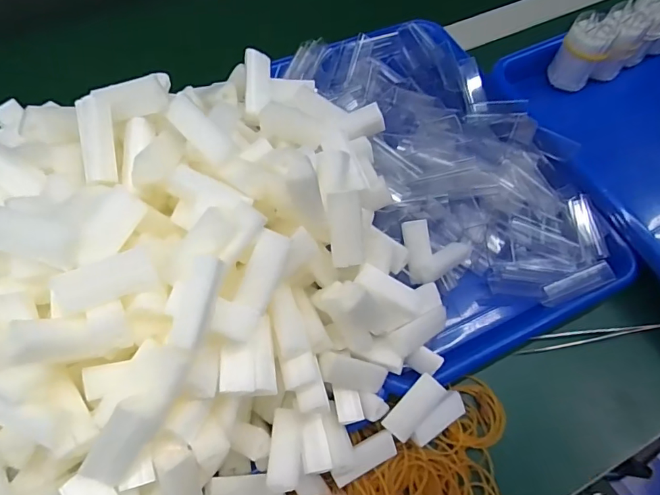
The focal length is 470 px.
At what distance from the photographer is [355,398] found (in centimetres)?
30.3

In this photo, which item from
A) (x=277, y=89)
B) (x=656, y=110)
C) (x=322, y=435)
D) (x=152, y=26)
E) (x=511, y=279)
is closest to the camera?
(x=322, y=435)

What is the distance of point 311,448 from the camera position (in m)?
0.284

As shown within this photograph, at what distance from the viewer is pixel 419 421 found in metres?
0.314

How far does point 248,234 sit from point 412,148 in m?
0.216

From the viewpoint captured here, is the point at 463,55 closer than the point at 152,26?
Yes

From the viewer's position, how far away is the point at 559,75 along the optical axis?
498mm

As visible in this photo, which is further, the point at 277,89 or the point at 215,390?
the point at 277,89

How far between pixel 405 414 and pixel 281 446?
88 millimetres

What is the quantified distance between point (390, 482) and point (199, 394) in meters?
0.156

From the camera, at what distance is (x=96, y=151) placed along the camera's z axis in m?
0.253

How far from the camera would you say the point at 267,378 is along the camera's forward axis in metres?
0.251

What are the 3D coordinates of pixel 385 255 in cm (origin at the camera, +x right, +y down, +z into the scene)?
(3.6, 0.6, 31.3)

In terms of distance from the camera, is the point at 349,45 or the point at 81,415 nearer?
the point at 81,415

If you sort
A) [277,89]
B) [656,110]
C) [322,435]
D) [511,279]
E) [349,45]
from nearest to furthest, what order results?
[322,435]
[277,89]
[511,279]
[349,45]
[656,110]

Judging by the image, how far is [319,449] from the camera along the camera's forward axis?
0.285 metres

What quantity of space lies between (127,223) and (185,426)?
109 mm

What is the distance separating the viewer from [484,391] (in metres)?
0.360

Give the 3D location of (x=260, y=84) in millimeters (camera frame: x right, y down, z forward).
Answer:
(-49, -113, 329)

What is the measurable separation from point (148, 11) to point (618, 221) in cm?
176.5

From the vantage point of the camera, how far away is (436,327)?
12.88 inches

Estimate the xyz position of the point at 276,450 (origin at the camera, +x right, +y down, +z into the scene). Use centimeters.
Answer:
(-3.1, 11.8, 26.8)

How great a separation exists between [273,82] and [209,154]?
0.317 feet
